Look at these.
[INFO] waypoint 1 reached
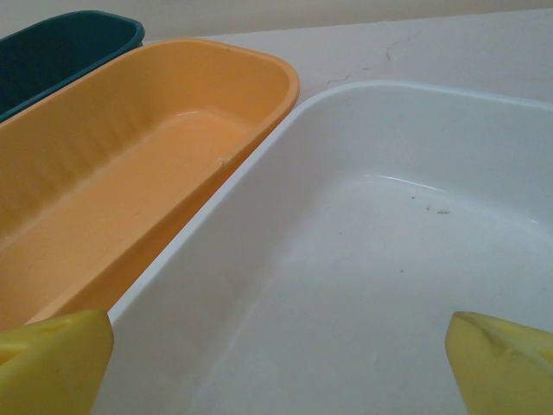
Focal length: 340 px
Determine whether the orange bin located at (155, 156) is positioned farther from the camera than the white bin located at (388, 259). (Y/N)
Y
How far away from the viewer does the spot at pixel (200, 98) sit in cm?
28.7 centimeters
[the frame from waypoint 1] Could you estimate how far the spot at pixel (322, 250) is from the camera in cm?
19.1 centimeters
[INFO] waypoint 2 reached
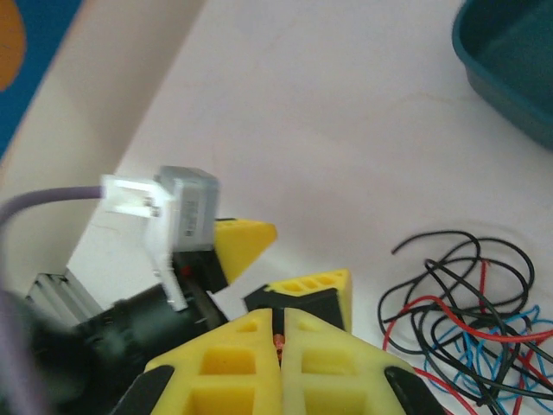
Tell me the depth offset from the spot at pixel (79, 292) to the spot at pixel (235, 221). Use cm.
-23.7 centimeters
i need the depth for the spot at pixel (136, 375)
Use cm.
18.6 centimeters
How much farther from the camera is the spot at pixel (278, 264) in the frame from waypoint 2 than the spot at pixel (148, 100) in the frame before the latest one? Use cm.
8.3 centimeters
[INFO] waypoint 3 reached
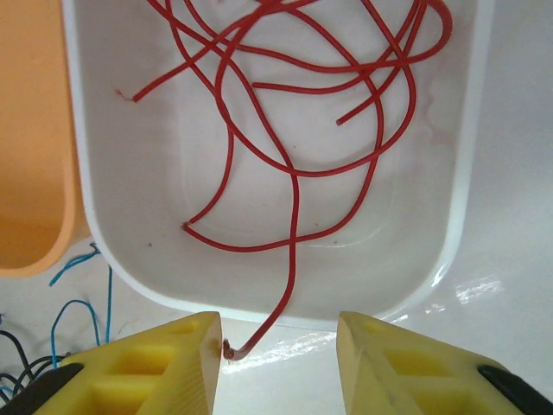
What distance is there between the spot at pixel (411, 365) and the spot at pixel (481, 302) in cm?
14.6 centimeters
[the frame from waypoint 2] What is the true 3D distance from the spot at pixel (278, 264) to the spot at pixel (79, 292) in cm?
36.0 centimeters
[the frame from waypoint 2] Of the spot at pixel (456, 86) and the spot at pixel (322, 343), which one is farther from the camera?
The spot at pixel (456, 86)
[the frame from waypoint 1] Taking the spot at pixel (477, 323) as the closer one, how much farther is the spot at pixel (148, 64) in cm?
18.8 centimeters
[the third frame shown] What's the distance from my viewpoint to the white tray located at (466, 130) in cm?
11.6 centimeters
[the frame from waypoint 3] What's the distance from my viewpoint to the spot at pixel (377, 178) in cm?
18.5 centimeters
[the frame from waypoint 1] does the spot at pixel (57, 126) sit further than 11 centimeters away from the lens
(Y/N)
Y
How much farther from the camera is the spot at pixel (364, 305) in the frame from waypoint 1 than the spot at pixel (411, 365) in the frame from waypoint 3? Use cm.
9.3 centimeters
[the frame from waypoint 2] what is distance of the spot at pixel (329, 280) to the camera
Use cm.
20.0 centimeters
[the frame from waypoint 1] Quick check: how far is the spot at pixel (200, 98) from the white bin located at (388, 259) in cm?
20.2 centimeters
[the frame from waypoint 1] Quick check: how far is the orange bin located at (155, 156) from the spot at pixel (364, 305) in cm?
19.7 centimeters
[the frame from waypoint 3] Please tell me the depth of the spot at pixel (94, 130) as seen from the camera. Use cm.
15.4 centimeters
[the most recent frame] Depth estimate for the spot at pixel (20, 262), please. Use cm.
18.3 centimeters
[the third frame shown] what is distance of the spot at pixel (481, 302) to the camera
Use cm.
18.9 centimeters
